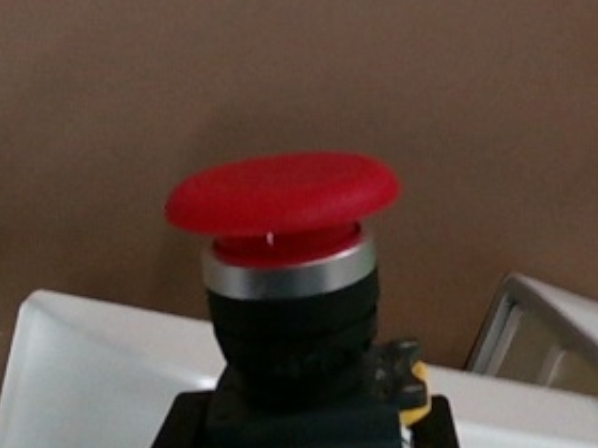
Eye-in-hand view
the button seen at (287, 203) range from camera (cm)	14
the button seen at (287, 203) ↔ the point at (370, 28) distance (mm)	343
